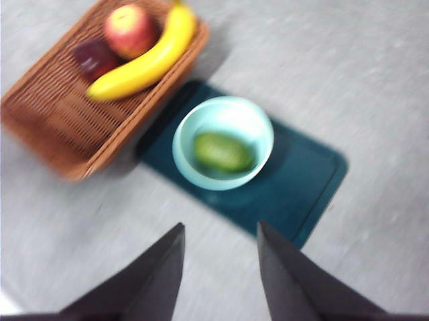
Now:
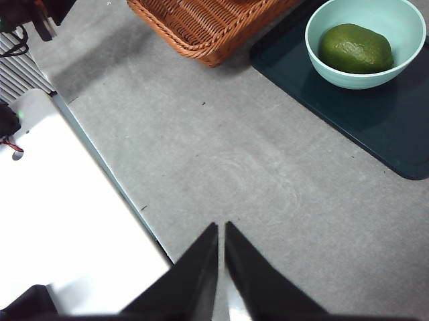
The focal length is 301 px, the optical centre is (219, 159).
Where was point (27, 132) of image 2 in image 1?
out of view
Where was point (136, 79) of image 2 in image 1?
[25, 191]
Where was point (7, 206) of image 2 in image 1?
out of view
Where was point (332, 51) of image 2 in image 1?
[202, 158]
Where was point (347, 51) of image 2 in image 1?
[213, 157]
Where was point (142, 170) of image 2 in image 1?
[49, 293]
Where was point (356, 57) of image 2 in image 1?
[222, 163]
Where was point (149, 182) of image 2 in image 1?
[59, 304]
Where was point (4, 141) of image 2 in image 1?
out of view
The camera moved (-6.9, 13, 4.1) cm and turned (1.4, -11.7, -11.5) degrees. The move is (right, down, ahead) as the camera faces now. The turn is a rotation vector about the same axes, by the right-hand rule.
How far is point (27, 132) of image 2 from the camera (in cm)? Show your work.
Match in image 1: out of view, so can't triangulate
Depth by eye ≈ 46.0 cm
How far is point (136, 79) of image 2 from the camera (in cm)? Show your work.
Match in image 1: (25, 191)
Lens distortion: small
Corrected for the turn = (25, 191) rotated by (-1.4, 11.7, 11.5) degrees = (100, 165)
Shift in y = 165 - 79 = 86 px
Pixels from centre = 165 - 159 = 6 px
Depth = (focal length × move down - pixels from centre × move ahead) / shift = (301 × 13 - 6 × 4.1) / 86 = (3913 - 24.6) / 86 = 3888.4 / 86 = 45.2 cm
